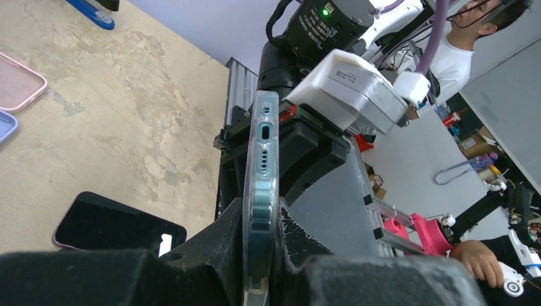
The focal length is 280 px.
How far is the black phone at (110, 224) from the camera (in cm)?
33.4
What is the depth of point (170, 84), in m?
0.554
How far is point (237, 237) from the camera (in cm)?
9.3
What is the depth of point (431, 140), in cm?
279.2
